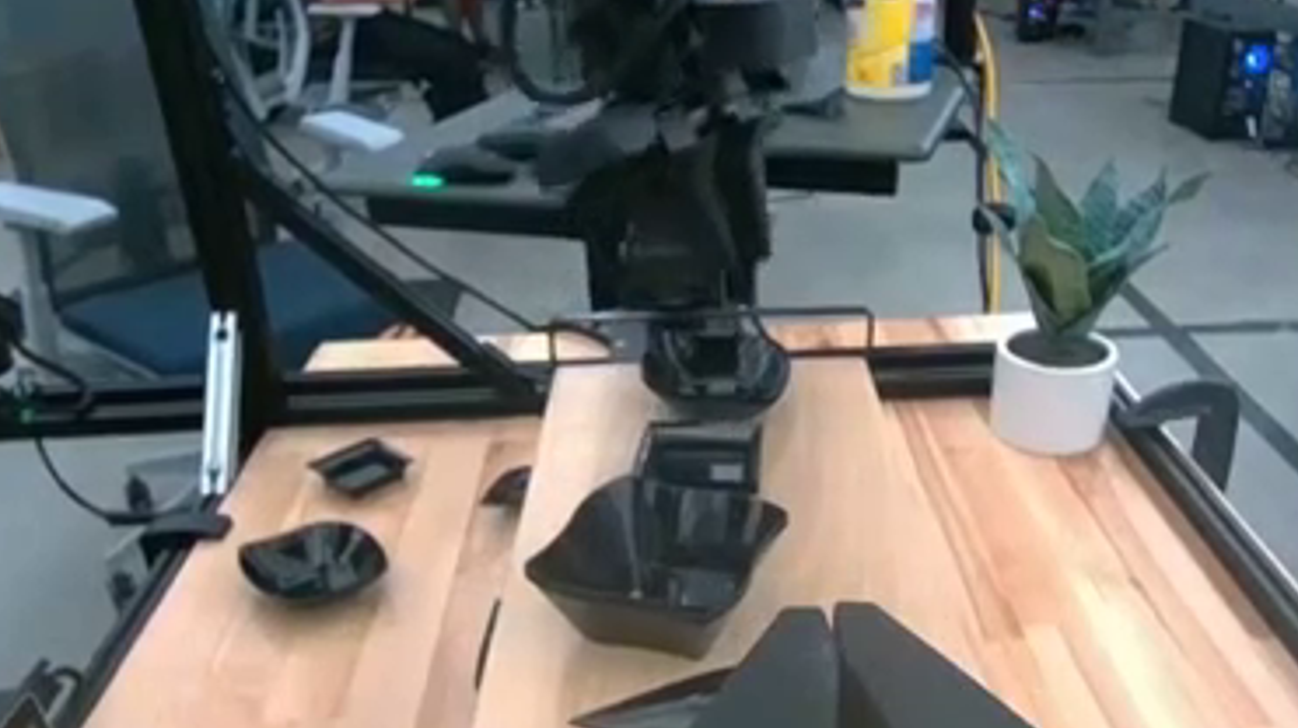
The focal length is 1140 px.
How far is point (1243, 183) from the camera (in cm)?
444.0
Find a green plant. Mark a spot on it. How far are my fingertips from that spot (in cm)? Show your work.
Where the fingertips would meet: at (836, 654), depth ≈ 10.9 cm
Green plant: at (1079, 243), depth ≈ 82.4 cm
Forward = object depth − fingertip depth = 82.4 − 10.9 = 71.5 cm
Right of the fingertips ≈ 24.6 cm
Down from the fingertips ≈ -17.7 cm
Straight-line distance = √(forward² + right² + down²) = √(71.5² + 24.6² + (-17.7)²) = 77.7 cm
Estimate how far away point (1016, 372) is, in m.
0.902
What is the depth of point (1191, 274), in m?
3.596
